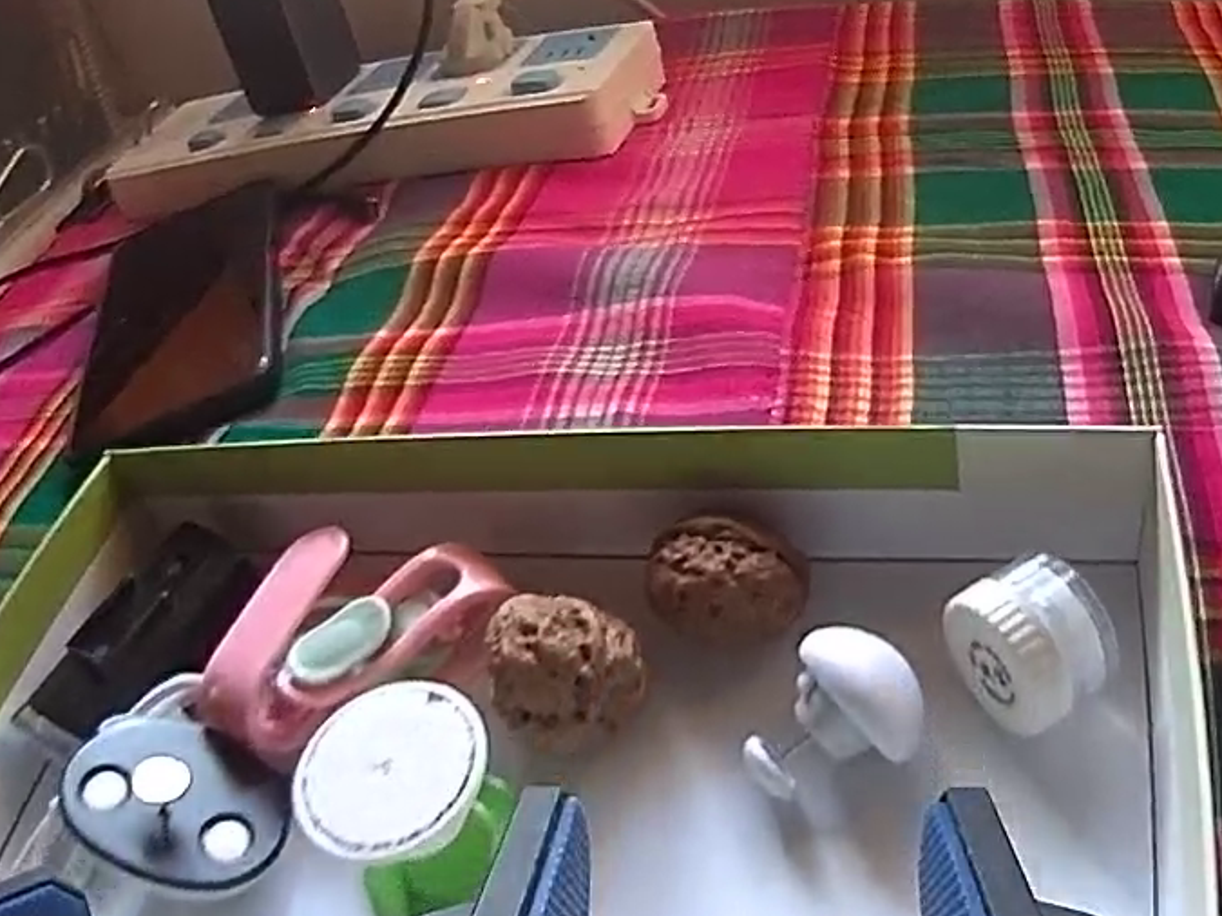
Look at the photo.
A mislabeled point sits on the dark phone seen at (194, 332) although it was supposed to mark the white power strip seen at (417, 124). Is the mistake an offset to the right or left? Left
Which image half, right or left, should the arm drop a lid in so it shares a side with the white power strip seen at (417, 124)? Left
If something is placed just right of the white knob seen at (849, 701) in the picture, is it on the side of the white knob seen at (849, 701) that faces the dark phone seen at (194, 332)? No
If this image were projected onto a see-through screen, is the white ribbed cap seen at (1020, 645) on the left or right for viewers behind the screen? Left
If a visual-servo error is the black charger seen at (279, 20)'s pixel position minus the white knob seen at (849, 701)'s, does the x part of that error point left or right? Left
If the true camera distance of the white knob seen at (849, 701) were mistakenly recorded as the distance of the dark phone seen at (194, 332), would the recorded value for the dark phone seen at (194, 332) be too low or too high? Too low
